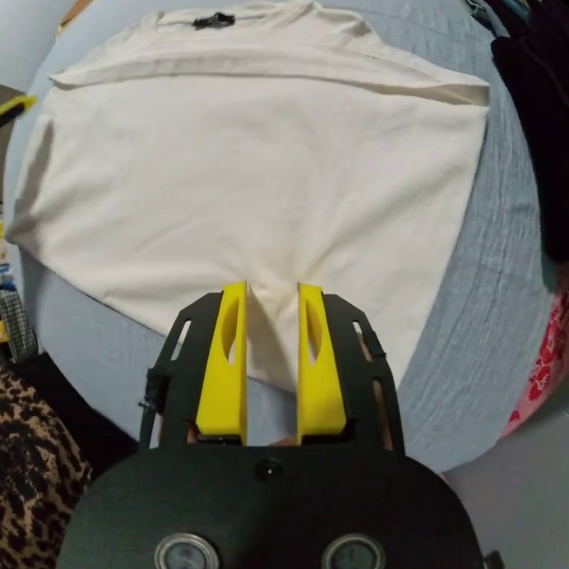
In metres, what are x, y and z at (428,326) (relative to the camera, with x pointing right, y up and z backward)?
(0.140, -0.038, -0.194)

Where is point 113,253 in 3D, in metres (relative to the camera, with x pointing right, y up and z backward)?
(-0.197, 0.039, -0.221)

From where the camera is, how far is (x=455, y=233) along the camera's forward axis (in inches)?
7.01

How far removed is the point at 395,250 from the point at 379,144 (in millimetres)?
94

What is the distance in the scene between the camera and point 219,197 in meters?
0.197

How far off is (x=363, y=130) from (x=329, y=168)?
4.9cm

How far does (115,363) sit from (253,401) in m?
0.197

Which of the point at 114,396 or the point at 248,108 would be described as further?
the point at 114,396

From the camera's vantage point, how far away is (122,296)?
0.743ft

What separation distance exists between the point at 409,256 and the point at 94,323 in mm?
375

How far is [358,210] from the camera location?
0.182 metres

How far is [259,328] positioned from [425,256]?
0.165 m

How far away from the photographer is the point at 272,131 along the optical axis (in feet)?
0.595

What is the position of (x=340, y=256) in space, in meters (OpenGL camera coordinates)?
(0.047, 0.024, -0.191)

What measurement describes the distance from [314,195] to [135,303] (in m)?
0.220

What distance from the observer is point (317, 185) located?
18.3 cm

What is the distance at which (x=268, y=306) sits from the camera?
205mm

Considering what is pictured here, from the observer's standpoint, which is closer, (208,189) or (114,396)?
(208,189)

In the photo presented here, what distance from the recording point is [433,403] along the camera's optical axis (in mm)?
202

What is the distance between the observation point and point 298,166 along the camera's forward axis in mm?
183

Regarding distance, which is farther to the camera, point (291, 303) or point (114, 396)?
point (114, 396)
